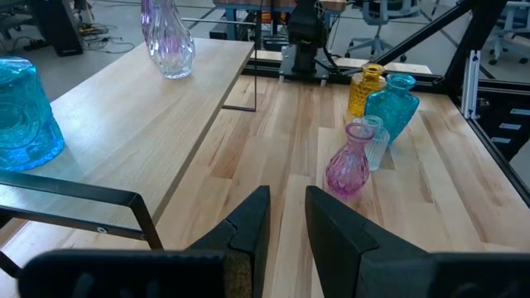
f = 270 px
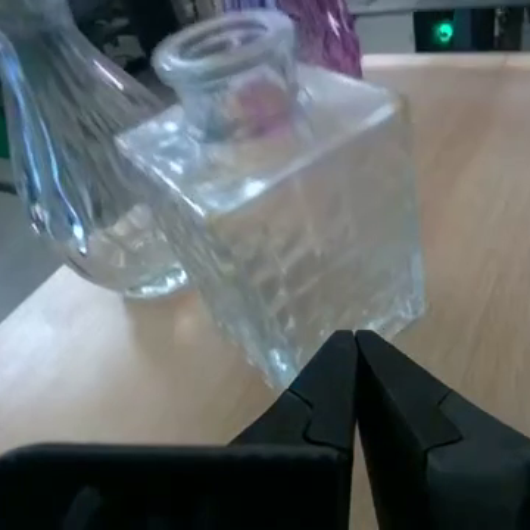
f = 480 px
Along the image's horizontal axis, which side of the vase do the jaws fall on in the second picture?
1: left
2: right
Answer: 2
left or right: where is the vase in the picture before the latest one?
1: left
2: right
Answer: 2
